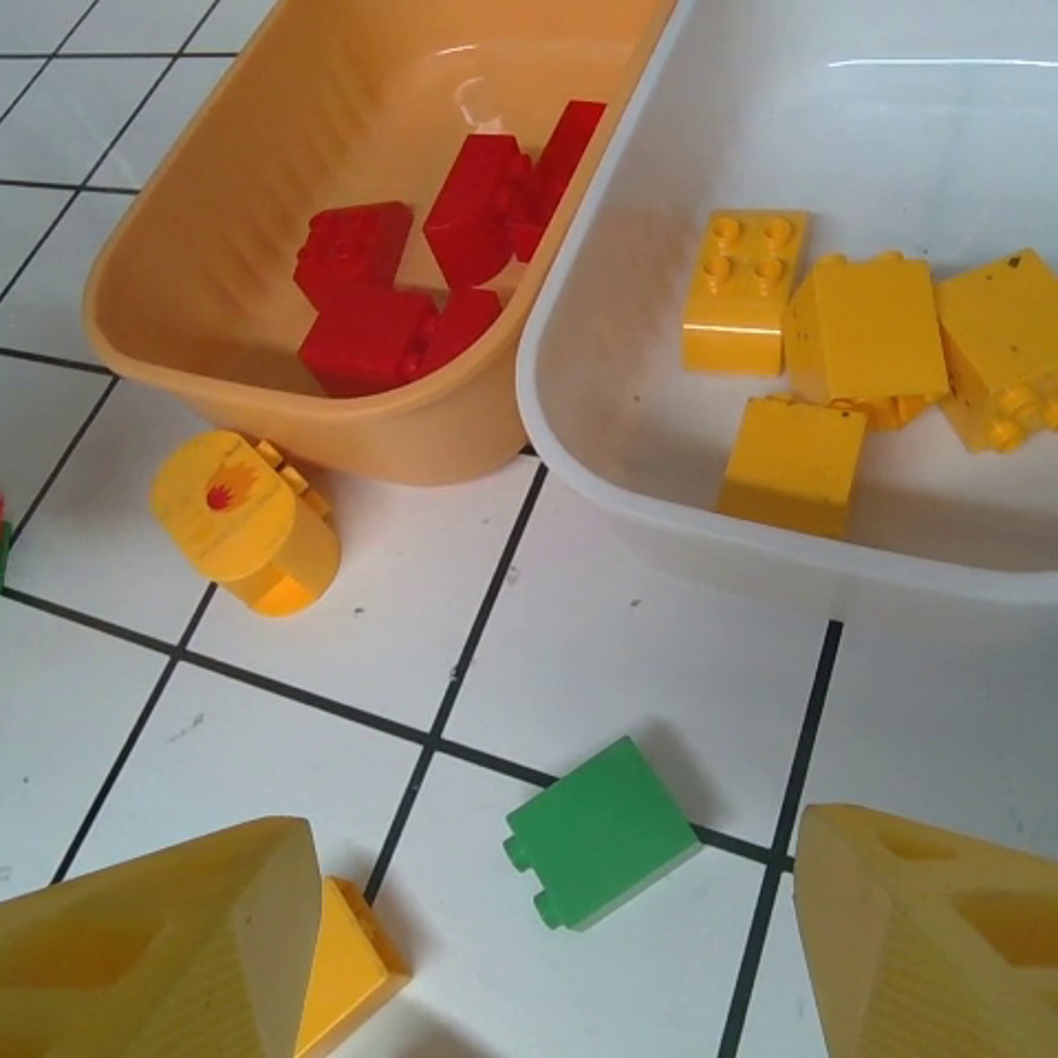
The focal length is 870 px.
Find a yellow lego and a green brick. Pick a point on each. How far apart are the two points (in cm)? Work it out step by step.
Yellow lego: at (1026, 351), depth: about 22.2 cm
Green brick: at (605, 832), depth: about 21.4 cm
Offset in the image plane: about 16.2 cm
Depth offset = 22.2 - 21.4 = 0.8 cm
Total distance = sqrt(offset in the image plane^2 + depth offset^2) = sqrt(16.2^2 + 0.8^2) = 16.2 cm
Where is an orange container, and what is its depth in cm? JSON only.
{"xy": [349, 104], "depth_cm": 37.1}
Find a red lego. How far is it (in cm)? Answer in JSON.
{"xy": [353, 247], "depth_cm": 32.1}
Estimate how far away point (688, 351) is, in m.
0.279
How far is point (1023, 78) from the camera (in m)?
0.299
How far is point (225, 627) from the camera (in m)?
0.291
